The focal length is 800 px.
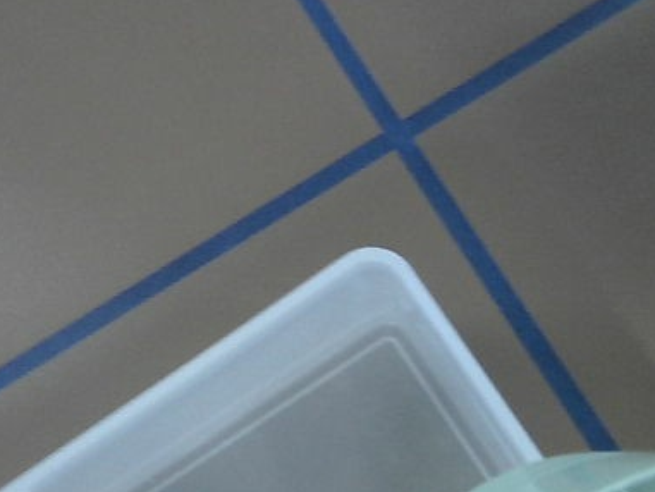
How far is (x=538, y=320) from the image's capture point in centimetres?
33.2

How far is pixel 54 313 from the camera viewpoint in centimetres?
35.1

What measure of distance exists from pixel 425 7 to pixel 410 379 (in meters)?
0.166

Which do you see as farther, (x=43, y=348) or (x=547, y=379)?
(x=43, y=348)

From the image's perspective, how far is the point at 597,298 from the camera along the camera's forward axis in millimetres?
332

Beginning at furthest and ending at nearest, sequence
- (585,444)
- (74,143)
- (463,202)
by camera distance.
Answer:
(74,143)
(463,202)
(585,444)

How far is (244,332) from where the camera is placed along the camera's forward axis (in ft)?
1.121

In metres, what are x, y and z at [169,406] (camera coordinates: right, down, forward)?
(-0.068, 0.069, 0.337)

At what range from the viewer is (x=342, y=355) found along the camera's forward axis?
0.335 metres

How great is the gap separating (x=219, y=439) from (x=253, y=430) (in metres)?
0.015

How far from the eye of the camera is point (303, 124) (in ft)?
1.184

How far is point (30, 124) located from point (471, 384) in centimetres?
23.3

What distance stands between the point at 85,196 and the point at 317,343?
4.97 inches

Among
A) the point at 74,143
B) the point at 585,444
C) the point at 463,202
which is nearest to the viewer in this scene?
the point at 585,444

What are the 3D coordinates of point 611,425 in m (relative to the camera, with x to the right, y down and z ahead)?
(0.113, 0.072, 0.320)

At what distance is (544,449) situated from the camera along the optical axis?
320 mm

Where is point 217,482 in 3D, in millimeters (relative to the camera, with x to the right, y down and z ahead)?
(-46, 99, 328)

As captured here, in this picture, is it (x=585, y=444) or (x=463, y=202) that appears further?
(x=463, y=202)

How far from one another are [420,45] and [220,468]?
20.4 cm

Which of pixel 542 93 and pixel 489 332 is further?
pixel 542 93

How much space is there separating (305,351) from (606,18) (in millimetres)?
195

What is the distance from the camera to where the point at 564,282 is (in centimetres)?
33.5

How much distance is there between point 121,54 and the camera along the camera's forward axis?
377 mm
